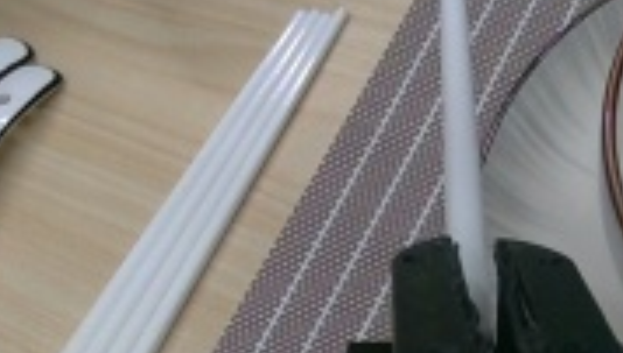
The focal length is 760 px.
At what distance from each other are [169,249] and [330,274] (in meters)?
0.05

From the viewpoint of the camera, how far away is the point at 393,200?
0.23 metres

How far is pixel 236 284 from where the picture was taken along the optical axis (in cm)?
22.8

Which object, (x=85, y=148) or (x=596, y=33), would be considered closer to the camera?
(x=596, y=33)

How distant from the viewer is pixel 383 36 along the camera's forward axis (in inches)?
10.06

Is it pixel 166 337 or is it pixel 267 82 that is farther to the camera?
pixel 267 82

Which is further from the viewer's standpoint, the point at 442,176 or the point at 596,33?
the point at 442,176

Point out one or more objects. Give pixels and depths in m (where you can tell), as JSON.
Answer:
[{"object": "single white chopstick", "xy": [453, 43]}, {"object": "striped mat", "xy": [404, 162], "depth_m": 0.232}]

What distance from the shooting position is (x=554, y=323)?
0.251ft

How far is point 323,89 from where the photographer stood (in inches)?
9.91

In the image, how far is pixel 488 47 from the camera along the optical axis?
0.24 meters

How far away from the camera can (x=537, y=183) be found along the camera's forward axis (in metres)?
0.20

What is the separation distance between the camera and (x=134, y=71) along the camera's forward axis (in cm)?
27.5

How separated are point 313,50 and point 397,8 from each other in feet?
0.10

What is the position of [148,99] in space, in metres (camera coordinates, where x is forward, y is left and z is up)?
(0.267, 0.053, 0.025)

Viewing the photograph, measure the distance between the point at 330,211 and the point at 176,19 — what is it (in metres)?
0.10

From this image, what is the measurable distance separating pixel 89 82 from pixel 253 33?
0.195 feet

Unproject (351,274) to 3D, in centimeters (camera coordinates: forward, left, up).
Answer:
(22.0, -1.2, -2.9)
